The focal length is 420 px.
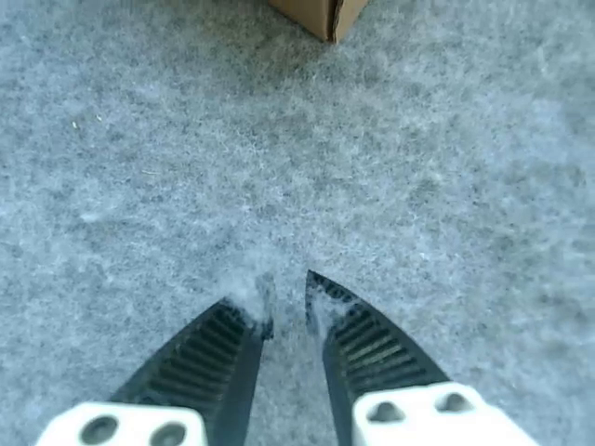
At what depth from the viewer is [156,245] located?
134mm

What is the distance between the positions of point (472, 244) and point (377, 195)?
0.104ft

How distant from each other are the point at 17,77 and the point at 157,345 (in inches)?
3.97

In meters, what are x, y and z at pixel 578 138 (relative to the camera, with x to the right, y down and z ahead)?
(0.084, -0.025, 0.125)

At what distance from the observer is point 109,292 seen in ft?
0.441

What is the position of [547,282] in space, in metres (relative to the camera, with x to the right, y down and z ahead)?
(0.073, 0.018, 0.123)

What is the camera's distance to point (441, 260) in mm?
126

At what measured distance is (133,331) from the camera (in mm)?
133

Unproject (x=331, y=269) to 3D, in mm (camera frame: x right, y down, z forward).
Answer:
(11, 15, 129)

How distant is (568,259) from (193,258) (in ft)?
0.369

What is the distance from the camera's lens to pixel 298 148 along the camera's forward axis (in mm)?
132

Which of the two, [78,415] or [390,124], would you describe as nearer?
[78,415]

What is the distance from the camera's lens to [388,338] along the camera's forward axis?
9.9cm

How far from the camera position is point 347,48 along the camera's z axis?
13.2 cm

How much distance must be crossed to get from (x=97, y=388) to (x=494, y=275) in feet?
0.417

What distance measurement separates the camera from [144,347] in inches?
5.22

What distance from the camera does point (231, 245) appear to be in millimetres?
132

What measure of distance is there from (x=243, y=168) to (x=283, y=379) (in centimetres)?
6.6

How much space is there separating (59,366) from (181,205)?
2.54 inches

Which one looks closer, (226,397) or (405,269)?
(226,397)
